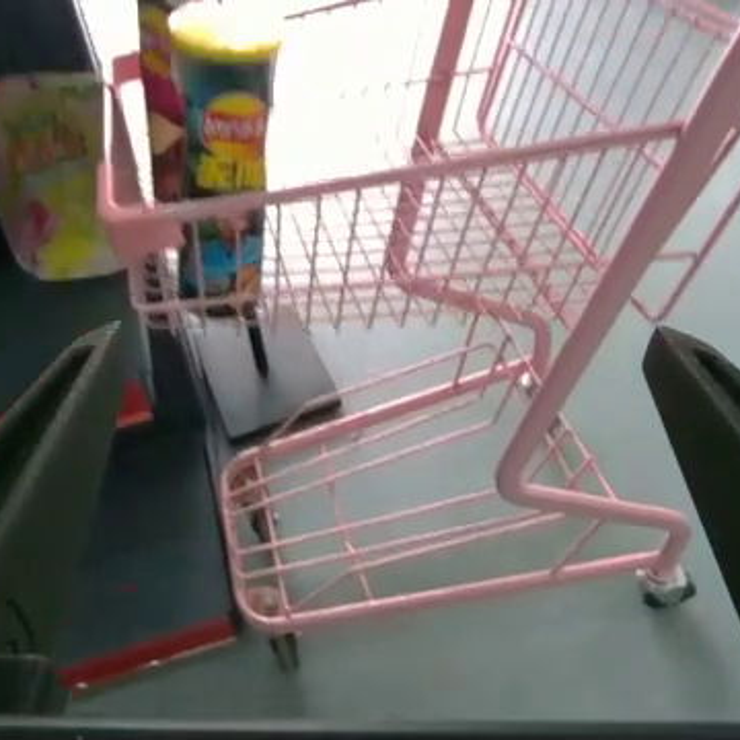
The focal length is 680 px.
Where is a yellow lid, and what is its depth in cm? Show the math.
Position in the image: (223, 31)
Edges: (171, 31), (280, 31)
Size in the image = 280 - 171 = 109 px
True size: about 6.2 cm
Depth = focal length * true size / size in the image = 680 * 6.2 / 109 = 38.7 cm
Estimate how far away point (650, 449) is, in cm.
116.5
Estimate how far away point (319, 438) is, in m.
1.093
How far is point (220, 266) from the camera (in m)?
0.479
